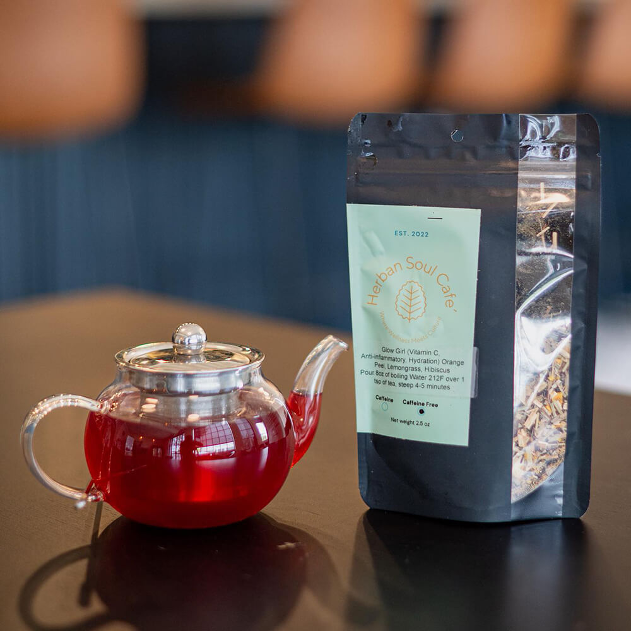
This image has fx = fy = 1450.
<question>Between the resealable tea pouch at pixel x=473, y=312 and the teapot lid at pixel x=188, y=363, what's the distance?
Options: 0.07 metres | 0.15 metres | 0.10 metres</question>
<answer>0.15 metres</answer>
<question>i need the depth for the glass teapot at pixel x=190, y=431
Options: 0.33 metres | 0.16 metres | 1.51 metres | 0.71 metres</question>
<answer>0.71 metres</answer>
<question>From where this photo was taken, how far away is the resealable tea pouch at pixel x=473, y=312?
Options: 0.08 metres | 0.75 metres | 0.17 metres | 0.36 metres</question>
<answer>0.75 metres</answer>
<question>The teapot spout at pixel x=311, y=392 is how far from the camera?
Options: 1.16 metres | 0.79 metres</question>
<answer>0.79 metres</answer>
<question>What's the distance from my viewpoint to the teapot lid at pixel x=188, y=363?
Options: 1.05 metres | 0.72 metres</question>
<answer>0.72 metres</answer>
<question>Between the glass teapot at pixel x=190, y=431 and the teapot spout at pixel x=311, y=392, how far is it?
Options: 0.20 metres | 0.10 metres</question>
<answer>0.10 metres</answer>
